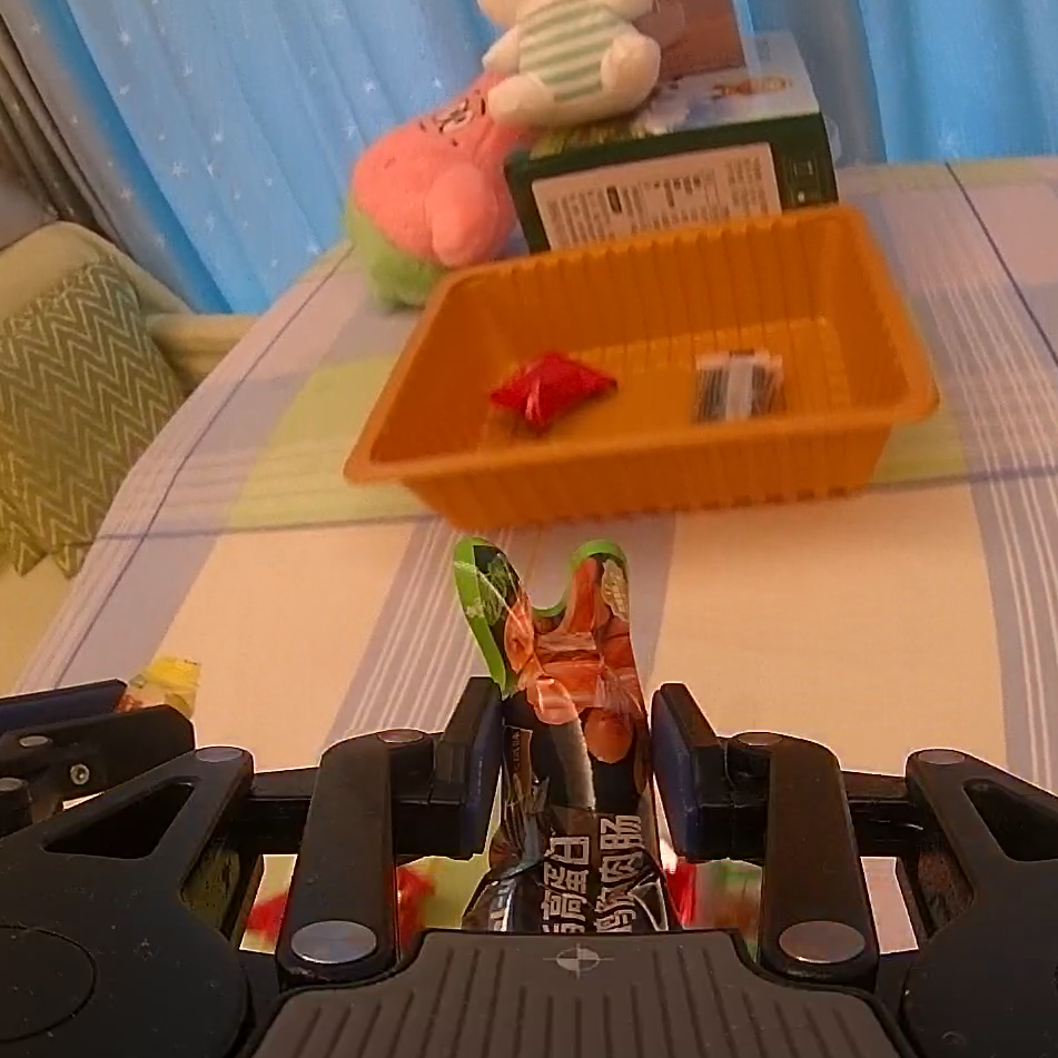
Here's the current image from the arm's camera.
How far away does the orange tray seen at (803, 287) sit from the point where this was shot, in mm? 484 mm
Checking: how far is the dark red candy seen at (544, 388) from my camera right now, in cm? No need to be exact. 47 cm
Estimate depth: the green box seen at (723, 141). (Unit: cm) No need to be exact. 46 cm
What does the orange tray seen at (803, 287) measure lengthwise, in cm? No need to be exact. 27 cm
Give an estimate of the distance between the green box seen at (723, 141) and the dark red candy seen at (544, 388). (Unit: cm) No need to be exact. 18 cm
